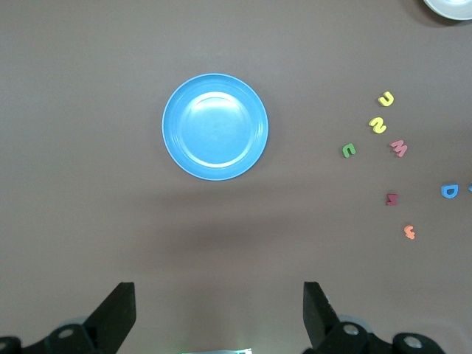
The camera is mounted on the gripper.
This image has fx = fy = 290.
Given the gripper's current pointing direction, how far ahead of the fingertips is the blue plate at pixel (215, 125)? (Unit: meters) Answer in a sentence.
Moving straight along its axis, the tool tip reaches the level of the blue plate at pixel (215, 125) after 0.396 m.

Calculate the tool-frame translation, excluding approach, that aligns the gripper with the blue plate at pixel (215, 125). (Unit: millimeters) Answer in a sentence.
The in-plane displacement from the gripper axis to the blue plate at pixel (215, 125) amounts to 34 mm left and 134 mm up.

